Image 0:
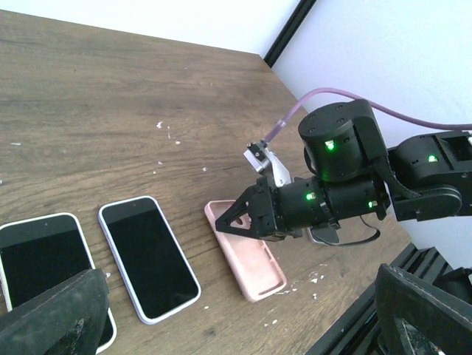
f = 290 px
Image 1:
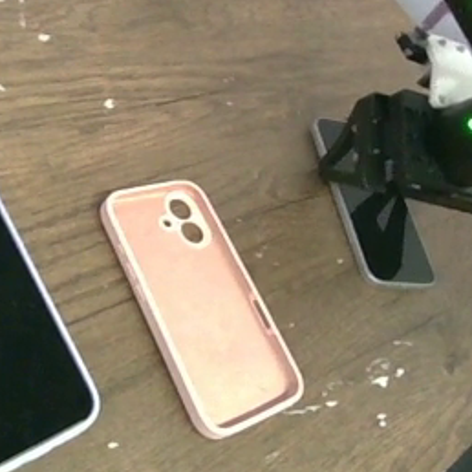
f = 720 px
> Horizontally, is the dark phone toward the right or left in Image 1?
right
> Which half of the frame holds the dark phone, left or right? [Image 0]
left
